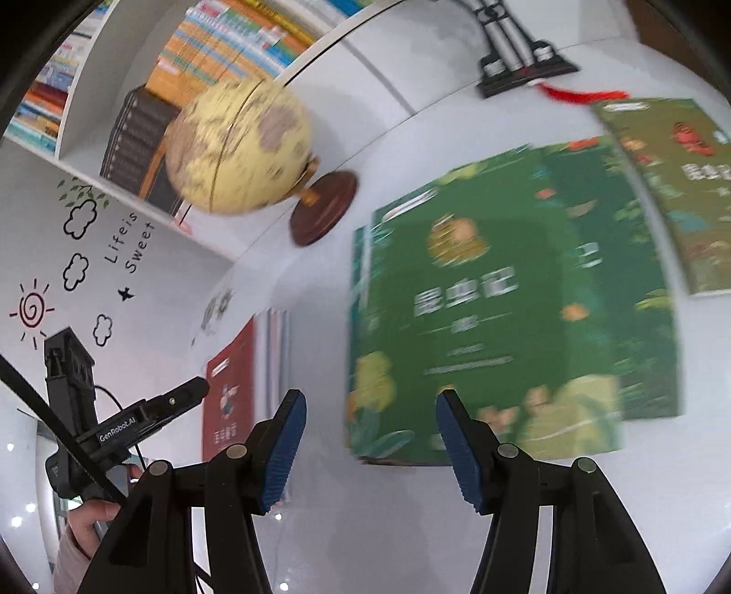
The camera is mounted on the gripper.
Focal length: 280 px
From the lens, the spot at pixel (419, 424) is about 0.16 m away.
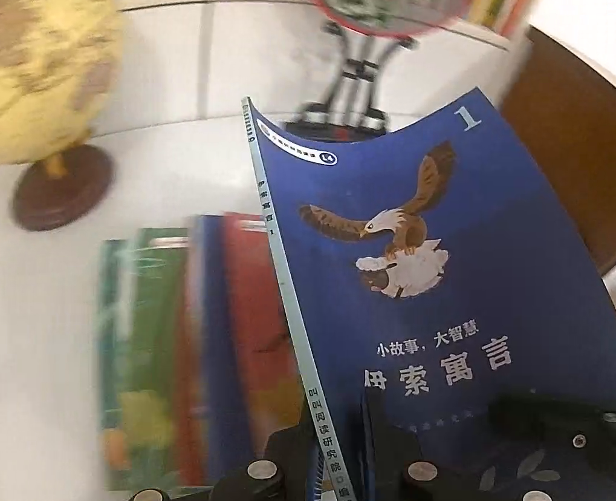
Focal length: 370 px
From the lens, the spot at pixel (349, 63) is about 0.41 m away.
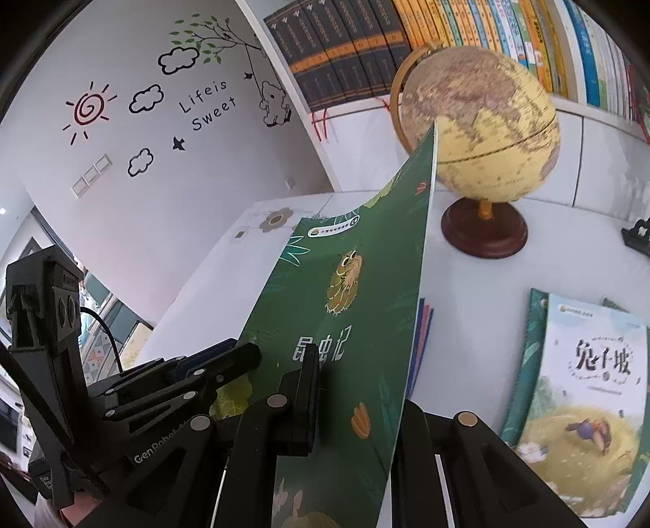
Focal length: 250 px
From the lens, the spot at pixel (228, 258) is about 0.53 m away.
